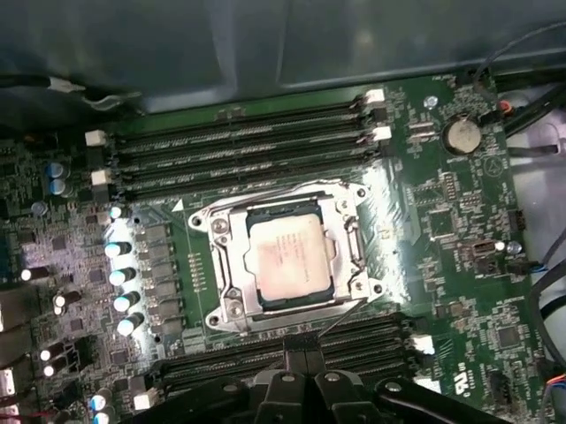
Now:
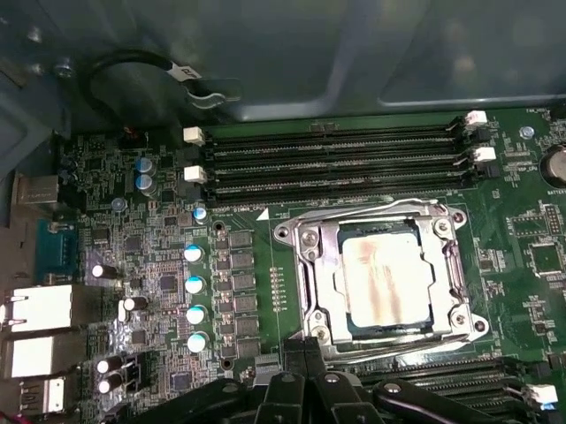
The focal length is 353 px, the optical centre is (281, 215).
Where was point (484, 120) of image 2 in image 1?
[381, 99]
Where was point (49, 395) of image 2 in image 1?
[3, 382]
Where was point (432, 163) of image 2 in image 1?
[336, 142]
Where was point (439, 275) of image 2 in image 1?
[340, 249]
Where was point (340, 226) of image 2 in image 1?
[249, 211]
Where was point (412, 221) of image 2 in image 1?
[316, 201]
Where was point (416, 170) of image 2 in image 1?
[321, 150]
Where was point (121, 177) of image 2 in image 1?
[37, 181]
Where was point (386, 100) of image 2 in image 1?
[287, 82]
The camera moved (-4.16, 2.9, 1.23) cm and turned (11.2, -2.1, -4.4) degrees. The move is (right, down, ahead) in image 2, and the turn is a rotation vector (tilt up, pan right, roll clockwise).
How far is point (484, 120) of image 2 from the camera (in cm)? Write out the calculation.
In image 1: (381, 99)
Lens distortion: small
Without the rotation = (381, 99) rotated by (-11.2, 2.1, 4.4) degrees = (396, 179)
Parallax in x = 396 - 484 = -88 px
Pixels from centre = 396 - 281 = 115 px
Depth = (focal length * move right - pixels from centre * move ahead) / parallax = (353 * (-4.16) - 115 * 1.23) / (-88) = (-1468.48 - 141.45) / (-88) = -1609.93 / (-88) = 18.3 cm
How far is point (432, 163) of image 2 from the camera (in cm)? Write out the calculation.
In image 1: (336, 142)
Lens distortion: small
Without the rotation = (336, 142) rotated by (-11.2, 2.1, 4.4) degrees = (351, 217)
Parallax in x = 351 - 432 = -81 px
Pixels from centre = 351 - 281 = 70 px
Depth = (focal length * move right - pixels from centre * move ahead) / parallax = (353 * (-4.16) - 70 * 1.23) / (-81) = (-1468.48 - 86.1) / (-81) = -1554.58 / (-81) = 19.2 cm
